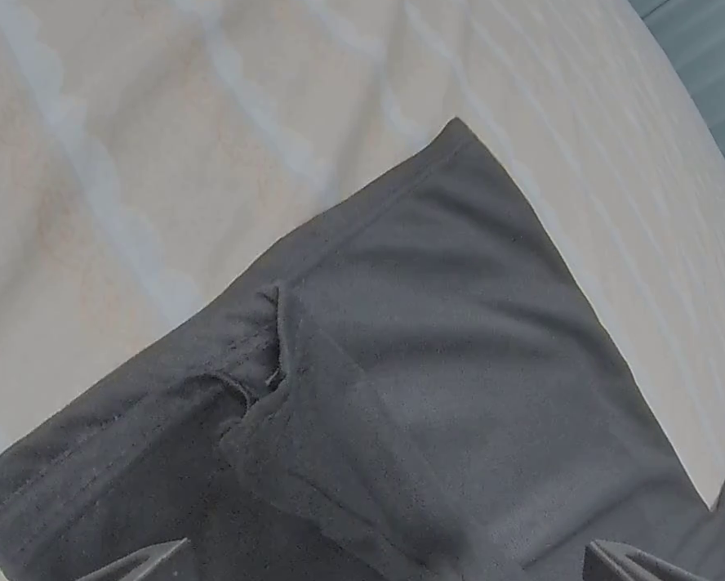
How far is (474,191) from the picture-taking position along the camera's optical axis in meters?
0.216

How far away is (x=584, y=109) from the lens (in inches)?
14.84

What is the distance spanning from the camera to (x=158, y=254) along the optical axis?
14.0 centimetres

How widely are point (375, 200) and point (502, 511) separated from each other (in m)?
0.147

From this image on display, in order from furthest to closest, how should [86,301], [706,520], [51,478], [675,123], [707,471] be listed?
1. [675,123]
2. [707,471]
3. [706,520]
4. [86,301]
5. [51,478]

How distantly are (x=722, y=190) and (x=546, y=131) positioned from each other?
71.5 cm

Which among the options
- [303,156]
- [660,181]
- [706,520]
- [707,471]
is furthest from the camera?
[660,181]

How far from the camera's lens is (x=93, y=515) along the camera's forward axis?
0.098 metres

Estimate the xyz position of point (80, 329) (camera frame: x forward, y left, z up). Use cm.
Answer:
(11.9, 8.8, -1.0)

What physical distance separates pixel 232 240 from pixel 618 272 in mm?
288

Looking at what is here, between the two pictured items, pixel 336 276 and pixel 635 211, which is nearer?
pixel 336 276

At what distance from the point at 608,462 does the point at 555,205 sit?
0.173m

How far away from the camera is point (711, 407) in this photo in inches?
13.50

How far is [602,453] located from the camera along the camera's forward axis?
21.0 centimetres

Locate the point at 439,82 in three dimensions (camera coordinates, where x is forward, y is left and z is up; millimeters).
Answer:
(254, -47, 131)

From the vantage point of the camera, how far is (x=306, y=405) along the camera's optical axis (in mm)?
136

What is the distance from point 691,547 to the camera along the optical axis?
0.243 meters

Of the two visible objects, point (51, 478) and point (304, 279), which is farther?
point (304, 279)

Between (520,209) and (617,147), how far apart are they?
26.5 centimetres

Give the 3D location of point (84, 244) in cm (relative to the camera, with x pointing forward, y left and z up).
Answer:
(12.8, 9.2, 1.7)

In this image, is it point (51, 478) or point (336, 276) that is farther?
point (336, 276)

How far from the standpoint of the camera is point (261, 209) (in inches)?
6.49

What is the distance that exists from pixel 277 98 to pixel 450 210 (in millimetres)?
96
